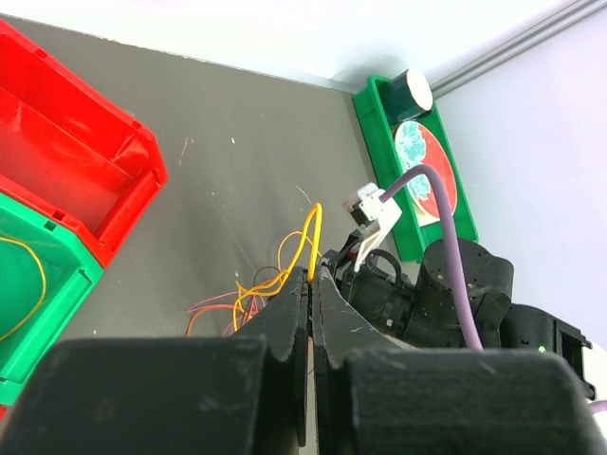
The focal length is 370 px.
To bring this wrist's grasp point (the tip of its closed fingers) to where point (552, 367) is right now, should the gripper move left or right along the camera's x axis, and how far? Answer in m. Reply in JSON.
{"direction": "right", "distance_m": 0.021}

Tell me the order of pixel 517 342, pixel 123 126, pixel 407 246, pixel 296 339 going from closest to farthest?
1. pixel 296 339
2. pixel 517 342
3. pixel 123 126
4. pixel 407 246

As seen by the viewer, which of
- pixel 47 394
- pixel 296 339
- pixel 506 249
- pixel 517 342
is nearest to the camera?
pixel 47 394

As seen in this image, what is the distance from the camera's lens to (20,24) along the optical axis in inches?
14.71

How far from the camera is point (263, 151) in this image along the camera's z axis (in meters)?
0.548

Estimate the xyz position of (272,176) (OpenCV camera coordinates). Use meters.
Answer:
(-0.053, -0.076, 0.549)

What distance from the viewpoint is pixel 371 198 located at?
0.332 metres

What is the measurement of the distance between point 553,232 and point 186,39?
0.769m

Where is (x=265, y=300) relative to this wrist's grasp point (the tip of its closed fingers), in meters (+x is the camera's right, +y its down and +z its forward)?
(-0.058, 0.075, 0.338)

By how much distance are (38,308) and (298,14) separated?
48.1cm

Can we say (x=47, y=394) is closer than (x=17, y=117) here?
Yes

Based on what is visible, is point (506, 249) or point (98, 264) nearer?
point (98, 264)

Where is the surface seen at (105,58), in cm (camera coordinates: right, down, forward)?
(-23.4, -19.6, 42.3)

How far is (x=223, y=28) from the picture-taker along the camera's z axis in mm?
513

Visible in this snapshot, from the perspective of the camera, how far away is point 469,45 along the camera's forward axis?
29.45 inches

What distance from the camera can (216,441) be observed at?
29mm

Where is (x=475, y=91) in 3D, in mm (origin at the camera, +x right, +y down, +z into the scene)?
(385, -315, 846)

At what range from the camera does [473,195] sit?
867 mm

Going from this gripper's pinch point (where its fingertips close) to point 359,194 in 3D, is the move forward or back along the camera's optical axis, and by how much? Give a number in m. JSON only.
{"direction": "forward", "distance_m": 0.183}

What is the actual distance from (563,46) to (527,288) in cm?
49.4

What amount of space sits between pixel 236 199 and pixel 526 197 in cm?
63.6

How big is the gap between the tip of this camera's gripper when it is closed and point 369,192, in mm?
204

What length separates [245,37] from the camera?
21.38 inches

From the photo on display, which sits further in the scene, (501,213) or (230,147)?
(501,213)

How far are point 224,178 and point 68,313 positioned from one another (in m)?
0.245

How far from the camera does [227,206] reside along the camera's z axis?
0.484 meters

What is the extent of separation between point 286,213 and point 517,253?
0.562 m
